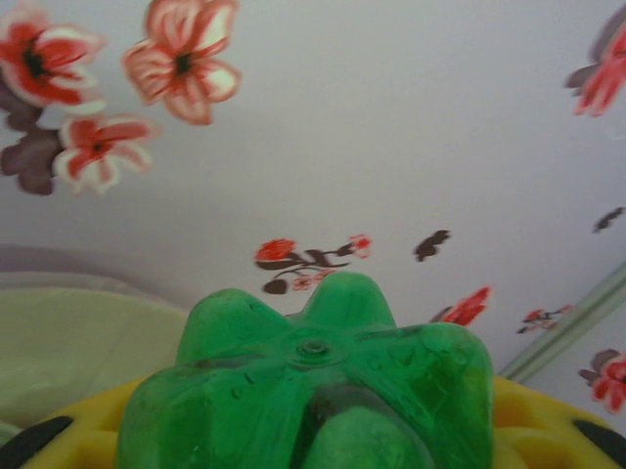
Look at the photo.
What is the depth value of point (440, 296) in cm?

Roughly 45.4 cm.

Quick one: depth of point (554, 18) in cm?

Estimated at 26.2 cm.

Is point (436, 187) set back farther from the camera than point (6, 308)? Reply YES or NO.

YES

What distance is there between point (6, 308) and point (255, 240) in cm?

approx 15.5 cm

Point (127, 309) or point (255, 240), farther from camera?

Point (255, 240) sits farther back.

Depth reading at point (35, 327) in cm?

Point (35, 327) sits about 20.2 cm away.

For the log: distance between point (440, 296) and point (35, 327) in cm?

~39.1 cm

How far is it from point (436, 187) over to point (554, 18) in cm?

Just about 14.1 cm.

